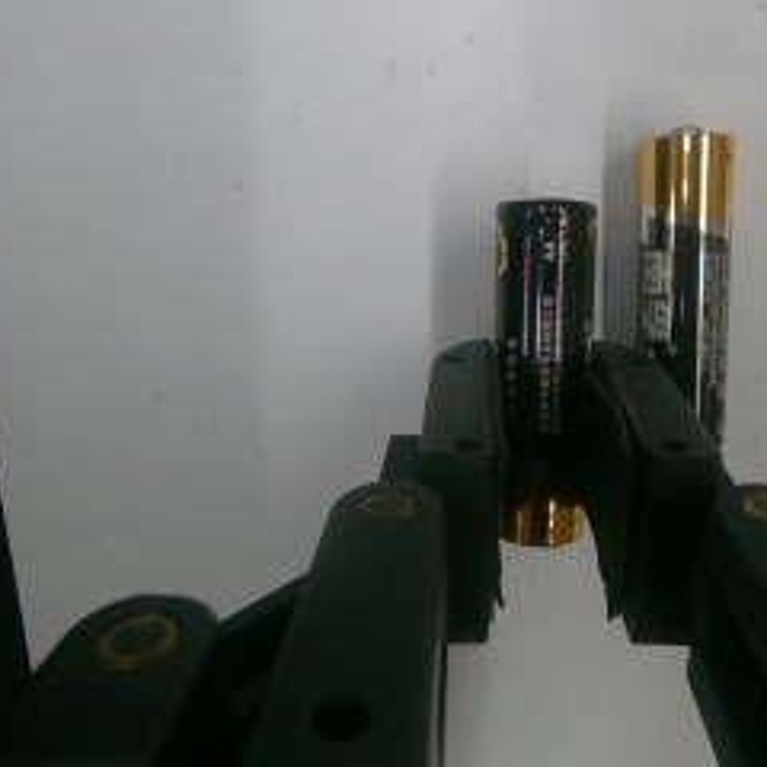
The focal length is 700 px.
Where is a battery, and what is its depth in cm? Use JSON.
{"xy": [691, 154], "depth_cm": 10.2}
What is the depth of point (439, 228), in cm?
11.3
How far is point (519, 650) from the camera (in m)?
0.130
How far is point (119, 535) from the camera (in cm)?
12.1
